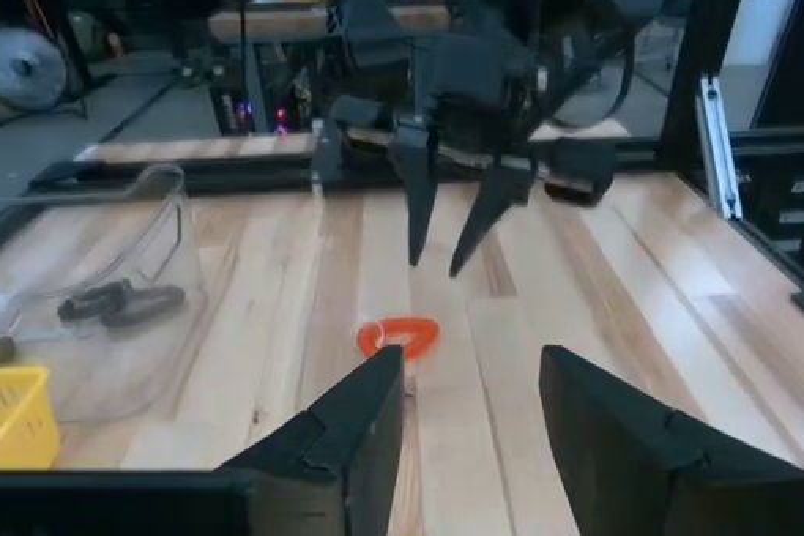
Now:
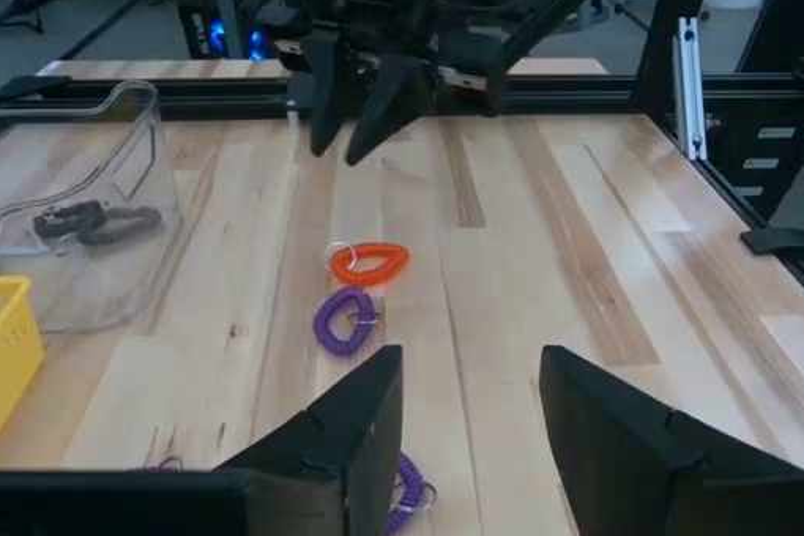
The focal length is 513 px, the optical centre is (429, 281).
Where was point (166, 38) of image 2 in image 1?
[197, 118]
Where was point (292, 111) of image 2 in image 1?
[317, 184]
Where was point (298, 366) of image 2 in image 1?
hidden
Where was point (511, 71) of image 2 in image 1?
[532, 137]
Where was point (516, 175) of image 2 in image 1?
[545, 241]
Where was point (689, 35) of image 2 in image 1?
[712, 94]
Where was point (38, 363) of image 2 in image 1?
[53, 457]
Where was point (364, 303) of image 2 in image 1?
hidden
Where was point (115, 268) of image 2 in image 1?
[138, 351]
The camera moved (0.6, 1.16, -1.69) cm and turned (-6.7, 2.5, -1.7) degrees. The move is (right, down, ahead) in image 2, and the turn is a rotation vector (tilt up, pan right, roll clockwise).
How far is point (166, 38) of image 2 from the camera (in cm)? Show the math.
Same point in image 1: (197, 118)
Lens distortion: small
Corrected for the turn = (197, 118) rotated by (6.7, -2.5, 1.7) degrees = (164, 37)
Shift in x = 164 - 166 = -2 px, too small to triangulate
Depth ~ 318.3 cm
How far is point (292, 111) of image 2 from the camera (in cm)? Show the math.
Same point in image 1: (317, 184)
Lens distortion: small
Corrected for the turn = (317, 184) rotated by (6.7, -2.5, 1.7) degrees = (293, 115)
Shift in y = 115 - 111 = 4 px, too small to triangulate
Depth ~ 57.6 cm
